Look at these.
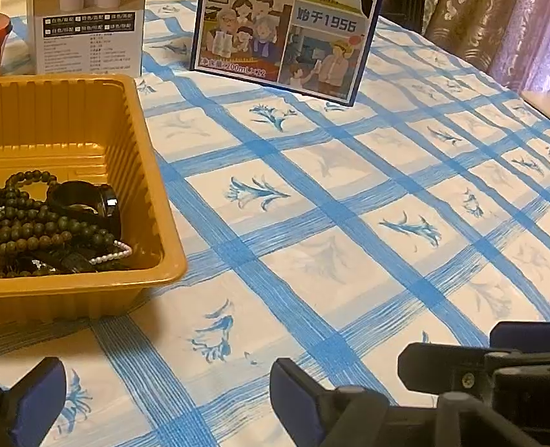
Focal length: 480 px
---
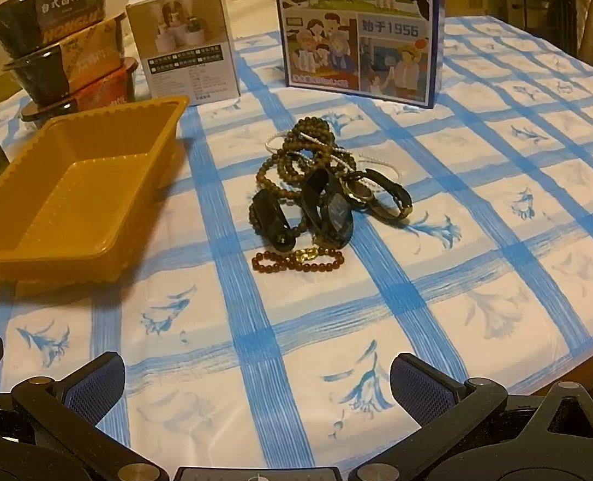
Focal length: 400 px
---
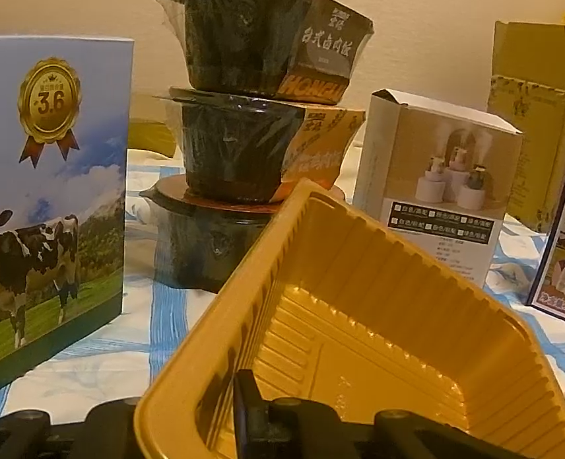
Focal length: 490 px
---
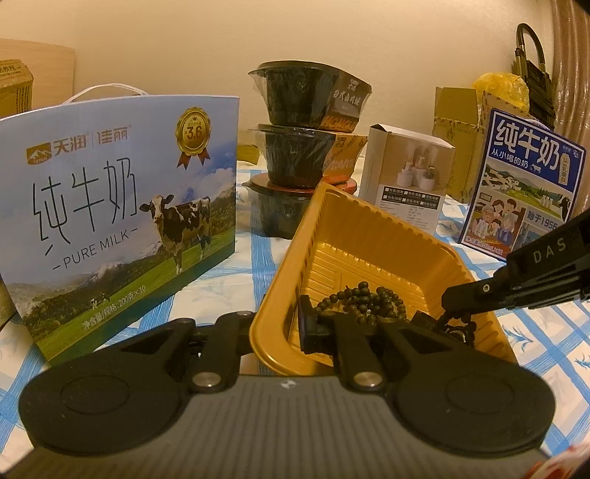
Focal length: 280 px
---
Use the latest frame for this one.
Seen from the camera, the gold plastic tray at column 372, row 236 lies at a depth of 33 cm.
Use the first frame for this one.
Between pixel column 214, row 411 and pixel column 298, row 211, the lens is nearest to pixel column 214, row 411.
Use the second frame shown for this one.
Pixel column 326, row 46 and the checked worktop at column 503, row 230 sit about 35 cm from each other.
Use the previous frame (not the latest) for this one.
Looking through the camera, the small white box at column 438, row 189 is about 45 cm away.
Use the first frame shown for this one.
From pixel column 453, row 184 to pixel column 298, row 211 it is 22 cm.
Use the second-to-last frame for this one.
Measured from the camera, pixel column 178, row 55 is 111 cm away.
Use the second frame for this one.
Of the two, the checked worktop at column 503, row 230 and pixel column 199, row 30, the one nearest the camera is the checked worktop at column 503, row 230.
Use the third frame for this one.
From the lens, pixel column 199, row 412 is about 12 cm away.
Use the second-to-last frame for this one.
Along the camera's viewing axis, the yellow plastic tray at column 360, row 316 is 34 cm out.
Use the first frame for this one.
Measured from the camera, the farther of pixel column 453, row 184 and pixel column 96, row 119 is pixel column 453, row 184.
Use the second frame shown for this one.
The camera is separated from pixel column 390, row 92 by 53 cm.
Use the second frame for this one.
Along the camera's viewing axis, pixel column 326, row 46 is 53 cm out.
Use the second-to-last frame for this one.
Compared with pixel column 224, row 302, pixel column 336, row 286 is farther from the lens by 18 cm.
